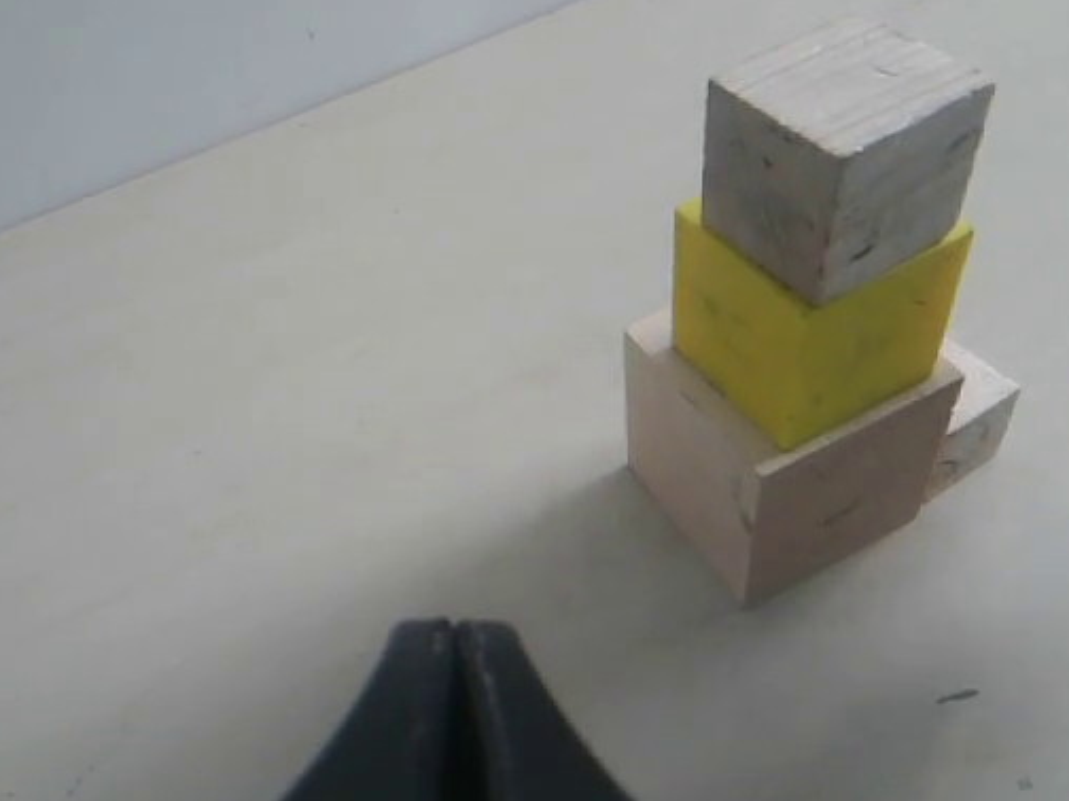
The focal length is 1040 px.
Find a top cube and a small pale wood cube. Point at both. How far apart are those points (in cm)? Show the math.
Top cube: at (845, 134), depth: about 25.3 cm
Small pale wood cube: at (764, 511), depth: about 34.1 cm
Difference across the image: about 9.9 cm
Depth difference = 34.1 - 25.3 = 8.8 cm
Straight-line distance = sqrt(difference across the image^2 + depth difference^2) = sqrt(9.9^2 + 8.8^2) = 13.2 cm
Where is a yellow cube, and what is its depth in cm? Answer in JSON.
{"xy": [802, 367], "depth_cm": 29.9}
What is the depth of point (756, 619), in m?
0.38
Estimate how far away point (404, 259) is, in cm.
53.9
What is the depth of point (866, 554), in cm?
39.2
